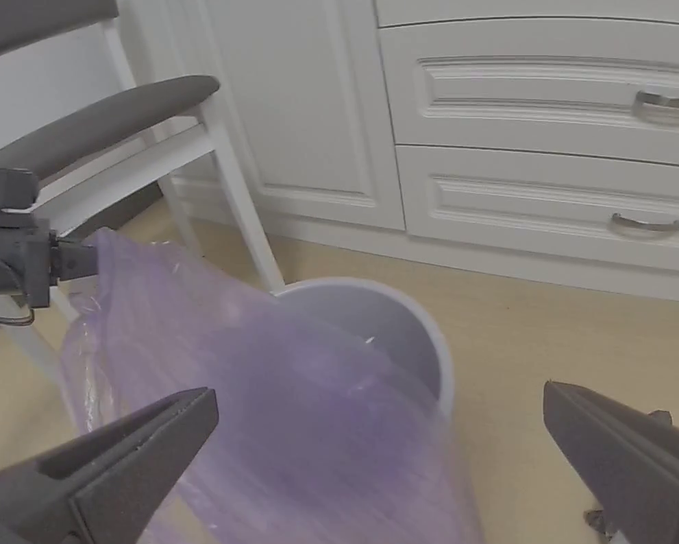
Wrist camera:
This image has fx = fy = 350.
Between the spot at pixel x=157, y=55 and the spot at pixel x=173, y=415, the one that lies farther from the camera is the spot at pixel x=157, y=55.
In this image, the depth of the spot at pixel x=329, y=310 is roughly 38.2 centimeters.
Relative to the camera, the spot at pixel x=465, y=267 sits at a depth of 65.5 centimeters.
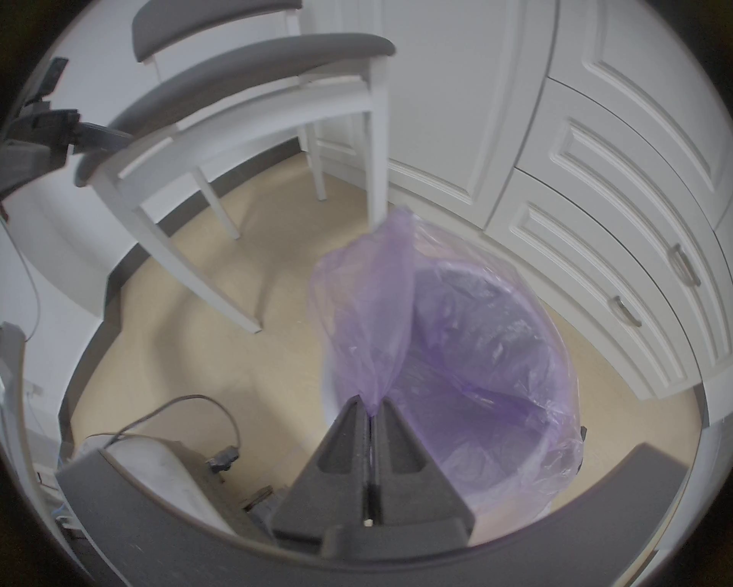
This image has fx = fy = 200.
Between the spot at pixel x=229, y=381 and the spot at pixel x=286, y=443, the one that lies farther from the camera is the spot at pixel x=229, y=381.
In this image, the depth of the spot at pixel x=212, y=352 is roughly 40.2 centimeters.
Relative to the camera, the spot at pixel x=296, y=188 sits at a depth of 71.1 centimeters.
